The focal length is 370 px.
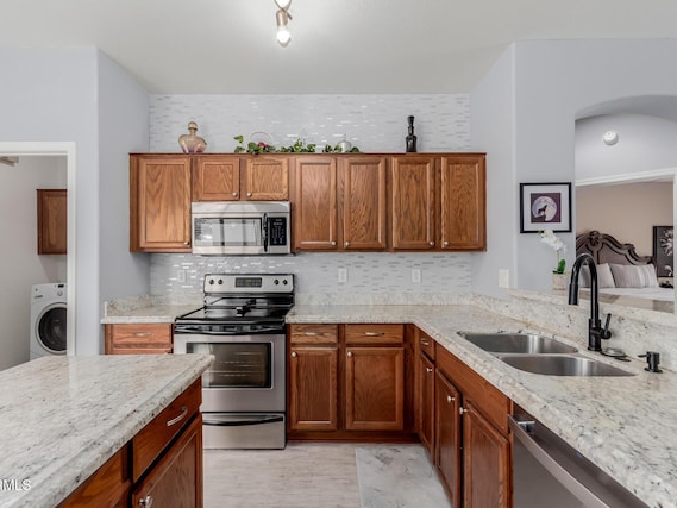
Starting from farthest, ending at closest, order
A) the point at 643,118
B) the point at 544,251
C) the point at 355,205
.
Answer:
1. the point at 643,118
2. the point at 355,205
3. the point at 544,251

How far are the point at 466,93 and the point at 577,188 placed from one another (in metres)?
3.22

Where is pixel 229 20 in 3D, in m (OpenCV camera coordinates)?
(-0.67, -1.42, 2.23)

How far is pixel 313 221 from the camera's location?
9.77ft

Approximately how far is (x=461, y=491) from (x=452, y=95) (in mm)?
3017

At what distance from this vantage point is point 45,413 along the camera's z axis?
869 millimetres

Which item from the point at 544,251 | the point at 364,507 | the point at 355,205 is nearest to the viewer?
the point at 364,507

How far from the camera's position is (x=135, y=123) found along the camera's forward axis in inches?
118

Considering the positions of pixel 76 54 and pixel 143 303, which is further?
pixel 143 303

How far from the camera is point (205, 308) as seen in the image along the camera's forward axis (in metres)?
2.99

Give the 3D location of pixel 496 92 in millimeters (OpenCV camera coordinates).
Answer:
(1174, -1205, 2785)

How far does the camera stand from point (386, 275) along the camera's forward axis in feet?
10.8

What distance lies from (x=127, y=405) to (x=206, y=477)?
5.56 ft

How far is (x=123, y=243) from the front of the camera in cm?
283

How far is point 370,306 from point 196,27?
239 centimetres

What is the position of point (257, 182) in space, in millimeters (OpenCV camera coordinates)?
(-659, -578, 2967)

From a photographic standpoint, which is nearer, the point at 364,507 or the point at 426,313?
the point at 364,507

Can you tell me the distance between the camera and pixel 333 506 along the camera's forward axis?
2039 mm

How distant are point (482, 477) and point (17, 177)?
16.4ft

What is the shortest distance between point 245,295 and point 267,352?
2.36 ft

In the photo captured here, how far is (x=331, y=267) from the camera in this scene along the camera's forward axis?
129 inches

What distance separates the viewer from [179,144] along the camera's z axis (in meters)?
3.21

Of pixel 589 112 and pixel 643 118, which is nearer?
pixel 589 112
